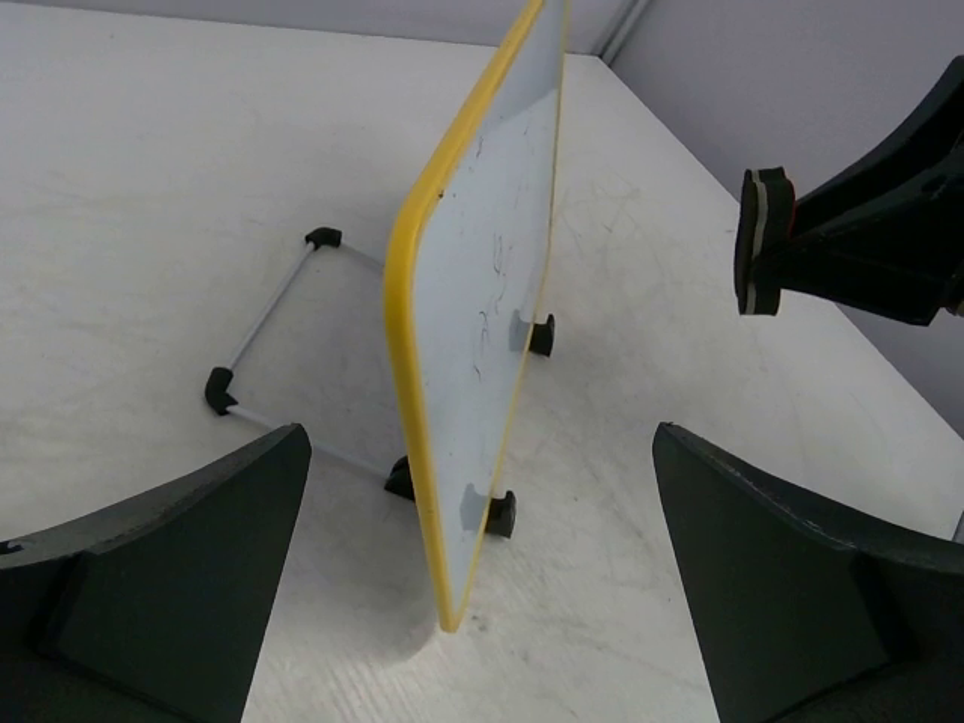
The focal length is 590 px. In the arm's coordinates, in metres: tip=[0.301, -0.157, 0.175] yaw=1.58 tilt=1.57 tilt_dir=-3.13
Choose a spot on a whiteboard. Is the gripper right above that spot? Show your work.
Whiteboard: at (467, 259)
Going straight down, the gripper lands at: (430, 499)
Offset right in the image ≈ -0.009 m (measured in the arm's xy plane; from this camera angle, the point appears right of the landing spot)
Offset up in the image ≈ 0.054 m
Image right, in the arm's axes = (cos(yaw), sin(yaw)) = (cos(1.58), sin(1.58)) = (-0.009, 1.000)
Image up, in the arm's axes = (-sin(yaw), cos(yaw)) = (-1.000, -0.009)
Move = offset right × image right + offset up × image up = -0.009 × (-0.009, 1.000) + 0.054 × (-1.000, -0.009) = (-0.054, -0.009) m
New position = tip + move = (0.301, -0.157) + (-0.054, -0.009) = (0.247, -0.166) m
Length of the move = √((-0.054)² + (-0.009)²) = 0.055 m
Lined up (within 0.02 m)? 0.055 ≥ 0.02, so no
